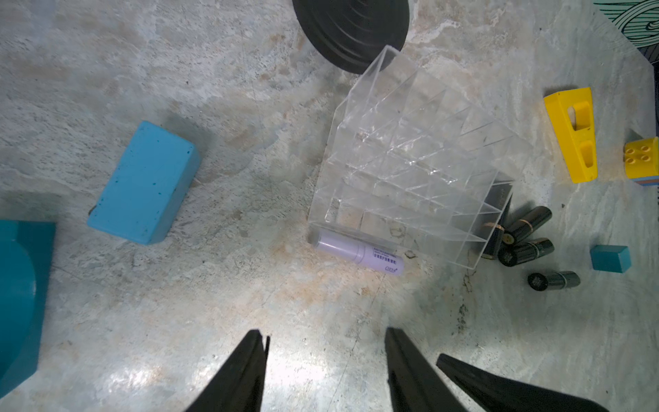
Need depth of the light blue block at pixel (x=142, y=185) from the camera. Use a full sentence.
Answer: In this image, the depth of the light blue block at pixel (x=142, y=185) is roughly 12.1 cm.
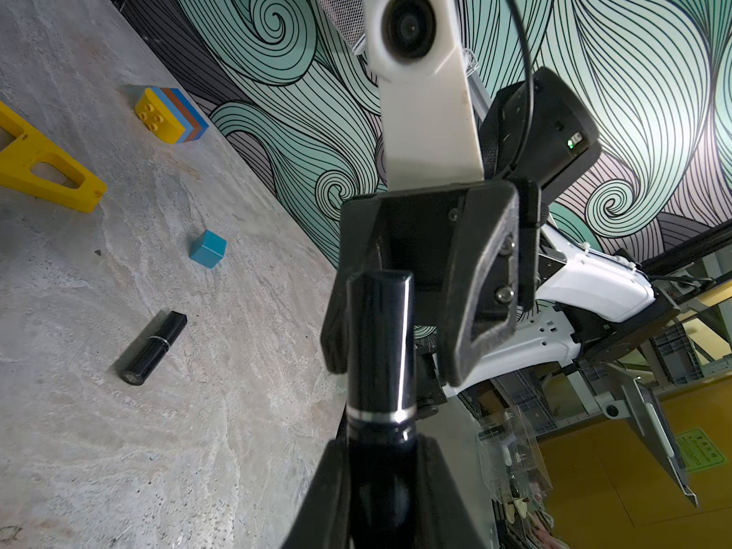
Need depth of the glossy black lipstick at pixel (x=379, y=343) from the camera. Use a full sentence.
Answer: In this image, the depth of the glossy black lipstick at pixel (x=379, y=343) is roughly 7.9 cm.
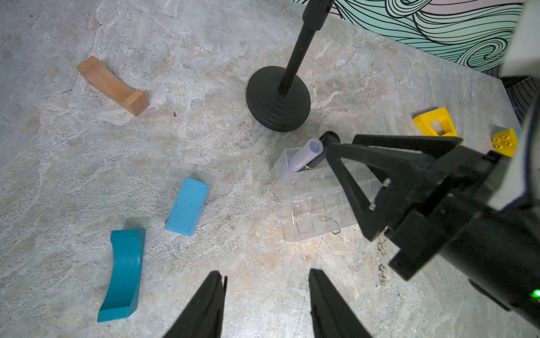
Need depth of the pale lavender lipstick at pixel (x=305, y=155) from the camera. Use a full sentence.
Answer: In this image, the depth of the pale lavender lipstick at pixel (x=305, y=155) is roughly 21.1 cm.
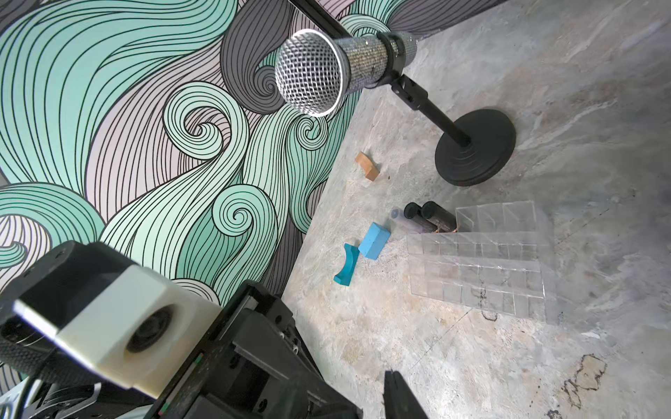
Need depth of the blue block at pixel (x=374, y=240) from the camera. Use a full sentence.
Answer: In this image, the depth of the blue block at pixel (x=374, y=240) is roughly 40.7 cm.
